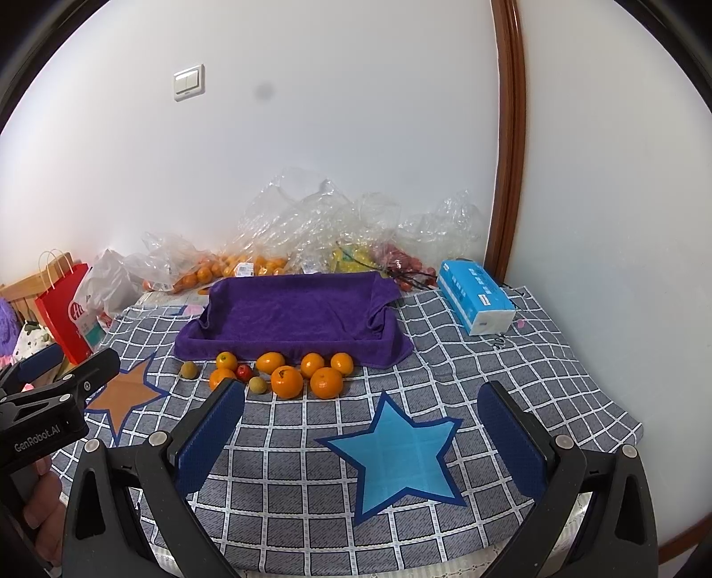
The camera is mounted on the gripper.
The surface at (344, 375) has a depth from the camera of 363 millimeters.
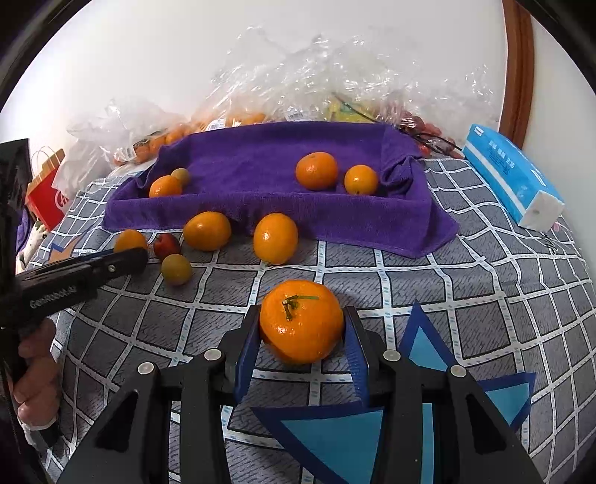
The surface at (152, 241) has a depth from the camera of 193 millimeters.
